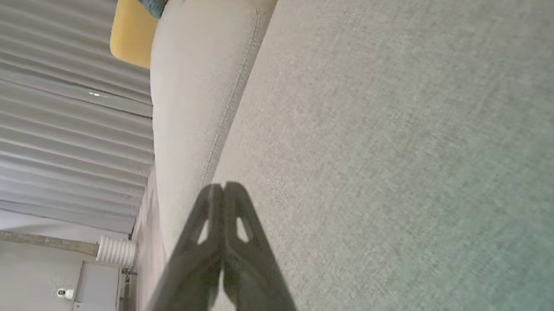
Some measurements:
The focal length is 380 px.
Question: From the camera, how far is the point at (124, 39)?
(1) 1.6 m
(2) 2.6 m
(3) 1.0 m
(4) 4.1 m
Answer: 2

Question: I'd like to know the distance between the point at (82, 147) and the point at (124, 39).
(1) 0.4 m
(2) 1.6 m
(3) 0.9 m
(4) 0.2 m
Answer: 2

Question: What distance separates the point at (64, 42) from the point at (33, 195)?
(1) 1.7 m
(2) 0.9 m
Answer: 1

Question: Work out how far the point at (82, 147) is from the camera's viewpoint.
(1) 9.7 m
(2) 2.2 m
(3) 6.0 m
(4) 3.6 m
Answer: 4

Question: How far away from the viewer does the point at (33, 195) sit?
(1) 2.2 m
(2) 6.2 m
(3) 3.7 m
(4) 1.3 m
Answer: 3

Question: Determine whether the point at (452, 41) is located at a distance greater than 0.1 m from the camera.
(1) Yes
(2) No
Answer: 1

